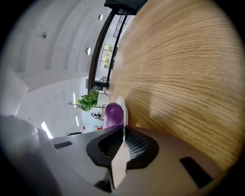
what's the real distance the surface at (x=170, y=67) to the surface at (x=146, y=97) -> roughly 0.055 m
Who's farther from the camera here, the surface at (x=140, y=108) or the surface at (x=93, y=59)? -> the surface at (x=93, y=59)
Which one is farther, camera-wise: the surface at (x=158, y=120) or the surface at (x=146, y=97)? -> the surface at (x=146, y=97)
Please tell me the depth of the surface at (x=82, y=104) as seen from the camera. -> roughly 0.397 m
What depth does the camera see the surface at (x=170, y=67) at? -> roughly 0.054 m
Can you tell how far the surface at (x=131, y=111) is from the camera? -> roughly 0.133 m
